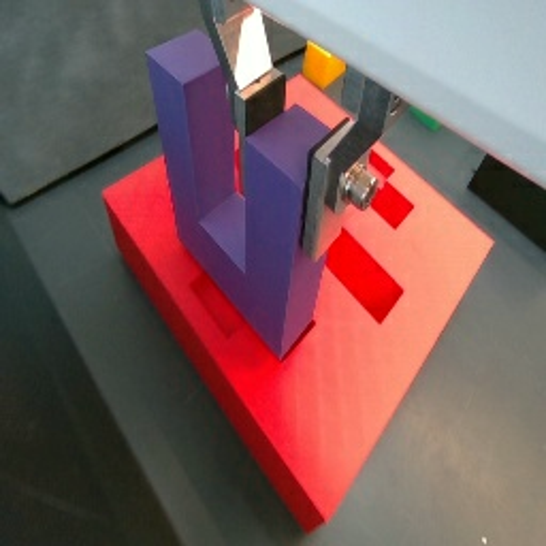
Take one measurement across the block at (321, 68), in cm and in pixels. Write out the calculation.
Real size ≈ 5.3 cm
Edge pixels: (305, 57), (337, 78)
Size in the image = sqrt((337 - 305)^2 + (78 - 57)^2) = 38 px
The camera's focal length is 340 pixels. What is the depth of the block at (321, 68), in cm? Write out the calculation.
Distance = focal length * real size / size in the image = 340 * 5.3 / 38 = 47.4 cm
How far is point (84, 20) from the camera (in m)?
0.324
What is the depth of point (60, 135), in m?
0.319
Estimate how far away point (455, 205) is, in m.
0.381
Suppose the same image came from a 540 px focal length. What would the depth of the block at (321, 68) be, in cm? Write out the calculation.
Distance = focal length * real size / size in the image = 540 * 5.3 / 38 = 75.3 cm
